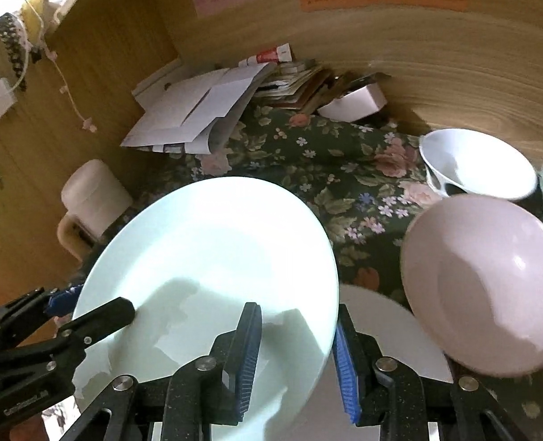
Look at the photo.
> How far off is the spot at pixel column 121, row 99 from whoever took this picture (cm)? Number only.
36.2
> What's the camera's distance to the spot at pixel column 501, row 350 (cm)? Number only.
13.4
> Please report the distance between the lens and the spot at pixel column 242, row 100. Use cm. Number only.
27.9
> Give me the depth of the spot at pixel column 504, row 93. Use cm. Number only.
21.8
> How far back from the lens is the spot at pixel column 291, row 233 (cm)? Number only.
13.9
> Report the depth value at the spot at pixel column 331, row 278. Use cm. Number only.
11.1
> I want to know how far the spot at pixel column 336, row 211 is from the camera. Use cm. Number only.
29.8
